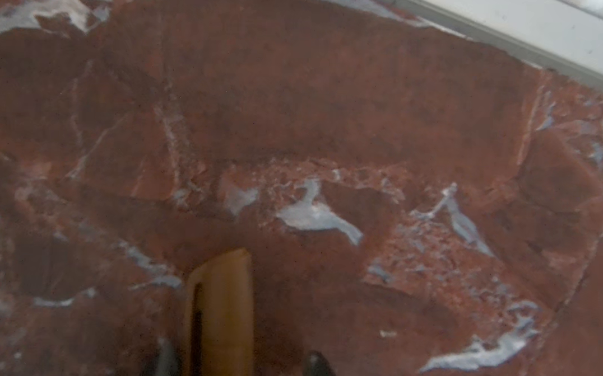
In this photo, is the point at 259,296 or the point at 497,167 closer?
the point at 259,296

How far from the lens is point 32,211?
0.295 ft

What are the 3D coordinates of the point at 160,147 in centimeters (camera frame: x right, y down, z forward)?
(-3.9, -1.0, 9.9)

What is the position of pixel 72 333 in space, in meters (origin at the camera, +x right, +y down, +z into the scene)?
(-0.060, 0.035, 0.092)

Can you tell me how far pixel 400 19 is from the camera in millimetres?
119

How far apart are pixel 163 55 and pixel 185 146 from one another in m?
0.025

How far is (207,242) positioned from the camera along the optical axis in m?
0.102

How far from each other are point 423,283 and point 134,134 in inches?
3.59

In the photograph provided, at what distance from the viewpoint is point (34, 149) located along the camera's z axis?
0.297 feet

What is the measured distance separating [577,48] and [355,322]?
0.126m

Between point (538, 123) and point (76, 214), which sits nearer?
point (76, 214)

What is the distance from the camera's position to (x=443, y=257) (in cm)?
11.9

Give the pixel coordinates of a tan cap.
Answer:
(219, 301)

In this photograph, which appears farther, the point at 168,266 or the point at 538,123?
the point at 538,123

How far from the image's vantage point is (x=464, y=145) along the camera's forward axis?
0.403 ft

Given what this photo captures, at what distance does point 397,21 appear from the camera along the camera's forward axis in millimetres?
118

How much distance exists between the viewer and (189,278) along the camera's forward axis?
0.327 feet

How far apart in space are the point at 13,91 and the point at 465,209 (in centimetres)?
13.2
